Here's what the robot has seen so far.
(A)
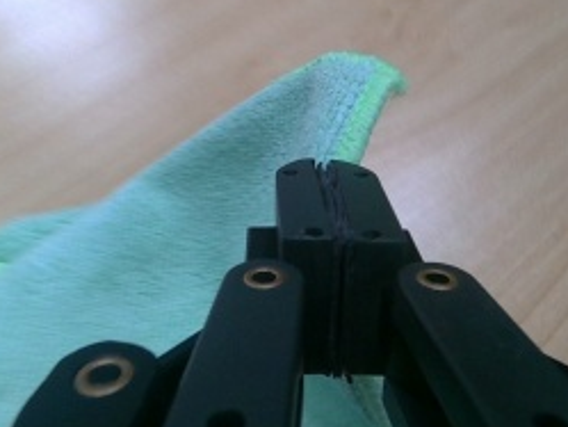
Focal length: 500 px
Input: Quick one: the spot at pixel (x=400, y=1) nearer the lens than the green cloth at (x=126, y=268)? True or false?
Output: false
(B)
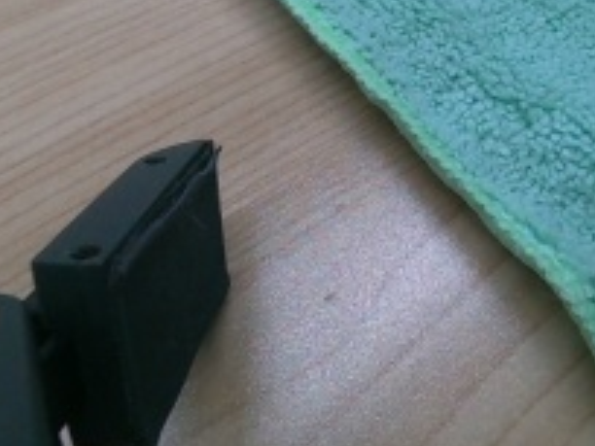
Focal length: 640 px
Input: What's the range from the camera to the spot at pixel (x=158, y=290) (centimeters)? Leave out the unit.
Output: 7.5
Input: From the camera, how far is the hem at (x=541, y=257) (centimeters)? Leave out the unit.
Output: 9.2
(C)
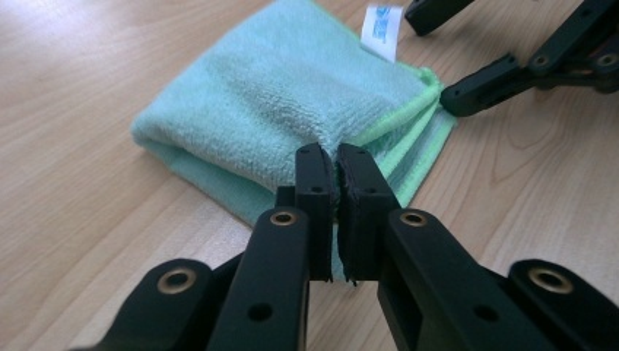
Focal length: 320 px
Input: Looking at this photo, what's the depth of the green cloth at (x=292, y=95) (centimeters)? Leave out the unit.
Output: 12.7
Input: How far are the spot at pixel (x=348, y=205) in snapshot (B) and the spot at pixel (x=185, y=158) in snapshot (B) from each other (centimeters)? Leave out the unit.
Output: 3.3
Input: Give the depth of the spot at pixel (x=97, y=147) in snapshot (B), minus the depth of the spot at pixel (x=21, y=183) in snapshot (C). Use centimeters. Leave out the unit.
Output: -3.1
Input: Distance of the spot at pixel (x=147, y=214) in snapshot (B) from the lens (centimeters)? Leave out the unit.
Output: 7.6
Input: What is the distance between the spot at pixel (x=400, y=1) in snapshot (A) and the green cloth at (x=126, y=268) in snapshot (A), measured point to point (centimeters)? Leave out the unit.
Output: 21.0
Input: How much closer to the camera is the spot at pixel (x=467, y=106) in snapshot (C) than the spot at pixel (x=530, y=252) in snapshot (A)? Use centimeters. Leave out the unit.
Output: 2.8
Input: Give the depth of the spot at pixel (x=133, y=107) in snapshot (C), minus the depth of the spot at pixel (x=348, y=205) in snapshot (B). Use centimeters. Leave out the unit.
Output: 6.6
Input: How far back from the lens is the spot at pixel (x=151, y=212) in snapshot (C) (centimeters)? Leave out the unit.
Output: 14.9
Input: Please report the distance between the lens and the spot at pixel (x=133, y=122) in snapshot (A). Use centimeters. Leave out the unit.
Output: 23.3
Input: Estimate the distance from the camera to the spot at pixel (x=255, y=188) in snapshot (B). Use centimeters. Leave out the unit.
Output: 11.4
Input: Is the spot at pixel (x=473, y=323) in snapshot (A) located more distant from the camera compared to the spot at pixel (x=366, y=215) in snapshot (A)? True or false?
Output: false
